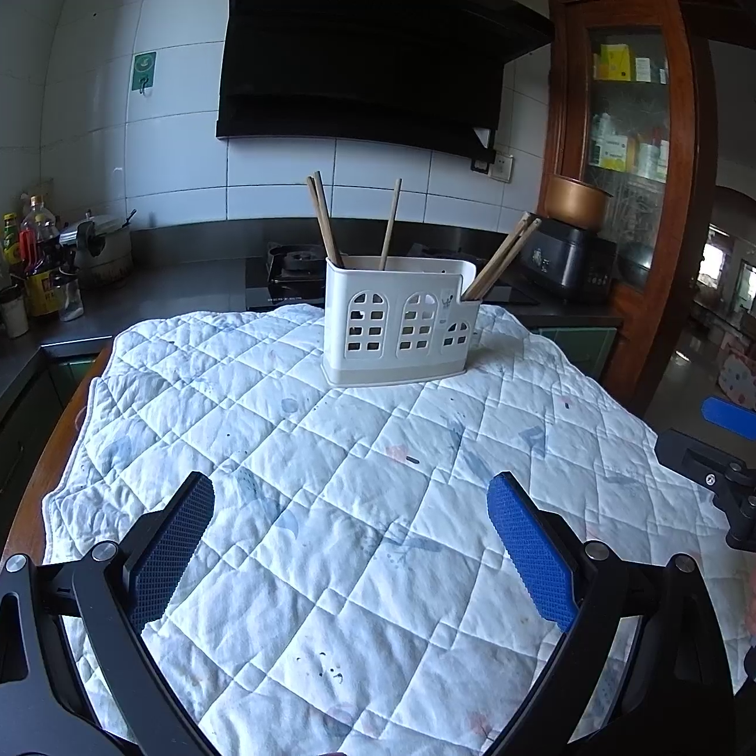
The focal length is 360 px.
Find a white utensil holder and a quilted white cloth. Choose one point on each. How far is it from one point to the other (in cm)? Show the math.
White utensil holder: at (399, 324), depth: about 39.9 cm
Quilted white cloth: at (351, 607), depth: about 20.2 cm
Difference in the image plane: about 21.9 cm
Depth difference = 39.9 - 20.2 = 19.7 cm
Total distance = sqrt(difference in the image plane^2 + depth difference^2) = sqrt(21.9^2 + 19.7^2) = 29.5 cm
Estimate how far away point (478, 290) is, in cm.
40.4
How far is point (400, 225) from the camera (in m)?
1.11
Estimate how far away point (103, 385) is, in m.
0.36
